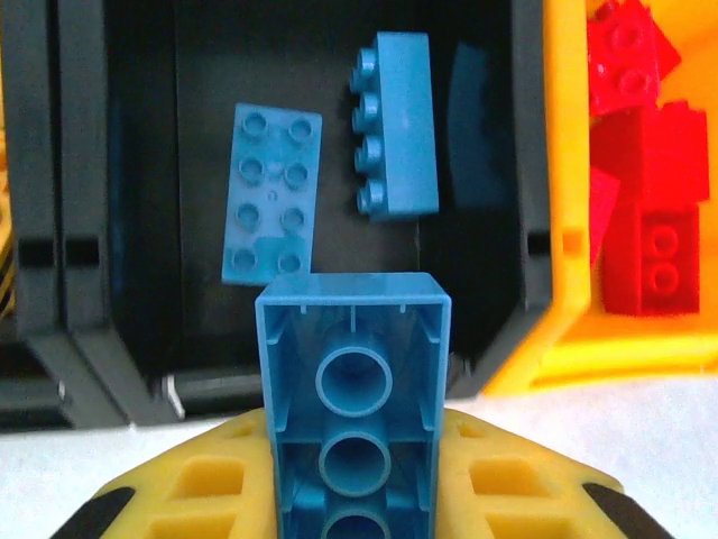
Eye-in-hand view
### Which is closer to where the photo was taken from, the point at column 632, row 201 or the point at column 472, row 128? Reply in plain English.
From the camera's viewpoint, the closer of the point at column 632, row 201 and the point at column 472, row 128 is the point at column 472, row 128.

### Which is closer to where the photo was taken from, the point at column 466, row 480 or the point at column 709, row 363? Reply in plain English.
From the camera's viewpoint, the closer of the point at column 466, row 480 and the point at column 709, row 363 is the point at column 466, row 480.

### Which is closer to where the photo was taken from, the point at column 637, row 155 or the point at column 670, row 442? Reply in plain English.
From the camera's viewpoint, the closer of the point at column 637, row 155 and the point at column 670, row 442 is the point at column 637, row 155.

